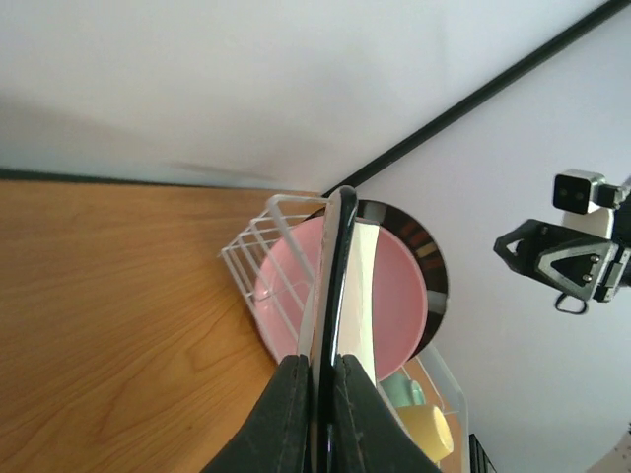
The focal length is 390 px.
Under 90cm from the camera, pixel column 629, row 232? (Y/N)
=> Y
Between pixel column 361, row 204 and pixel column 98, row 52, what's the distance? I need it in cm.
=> About 32.9cm apart.
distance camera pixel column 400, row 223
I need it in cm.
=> The depth is 49.9cm.
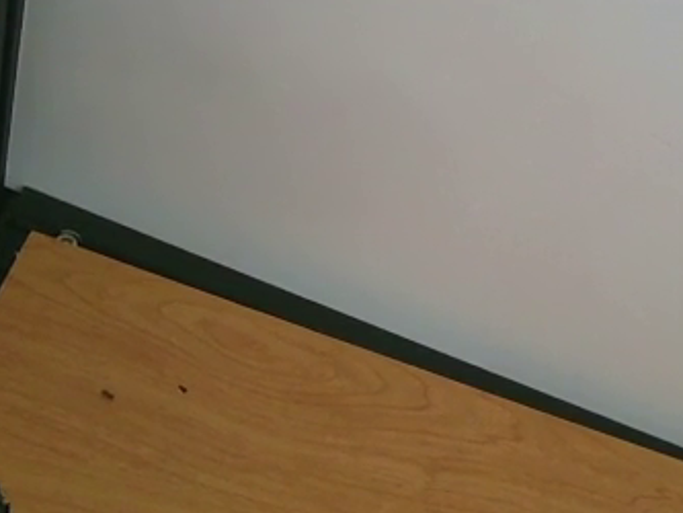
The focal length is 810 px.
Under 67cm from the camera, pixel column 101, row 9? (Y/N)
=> Y
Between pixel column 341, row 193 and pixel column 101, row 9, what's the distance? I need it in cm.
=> About 14.6cm apart.
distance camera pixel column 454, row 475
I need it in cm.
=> The depth is 44.1cm.
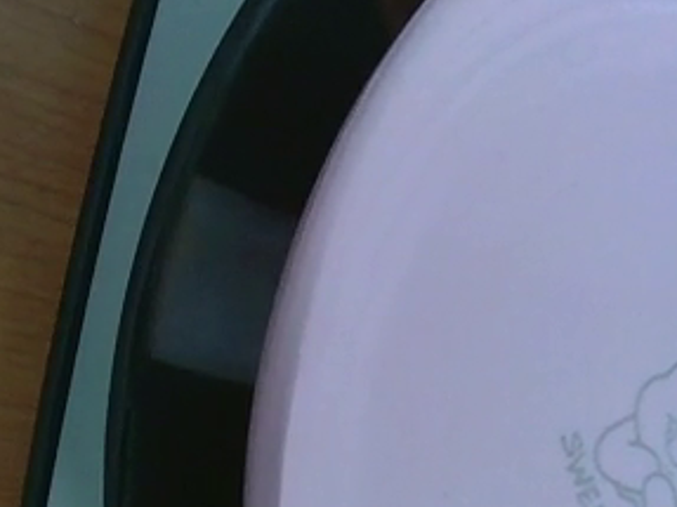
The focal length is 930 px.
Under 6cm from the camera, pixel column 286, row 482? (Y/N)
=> N
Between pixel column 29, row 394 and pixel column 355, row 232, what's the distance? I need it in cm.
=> About 6.8cm apart.
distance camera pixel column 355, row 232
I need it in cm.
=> The depth is 11.2cm.
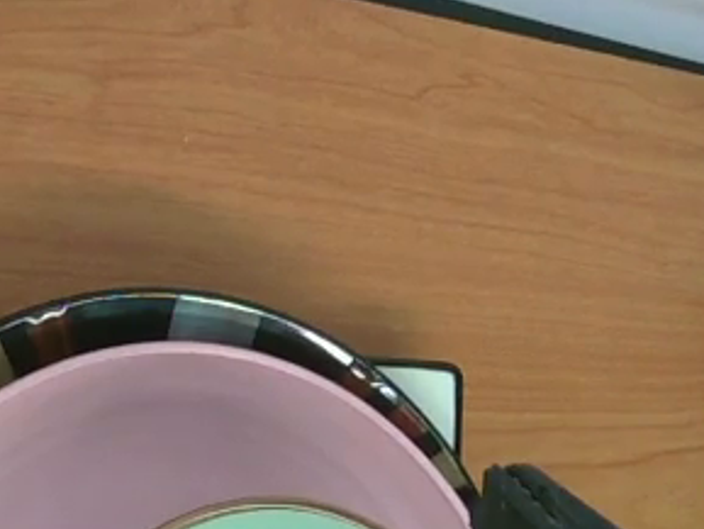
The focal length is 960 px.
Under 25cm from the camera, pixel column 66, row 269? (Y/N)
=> N
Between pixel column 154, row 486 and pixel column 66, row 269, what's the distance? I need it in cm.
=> About 8.8cm apart.
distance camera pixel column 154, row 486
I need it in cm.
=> The depth is 28.4cm.
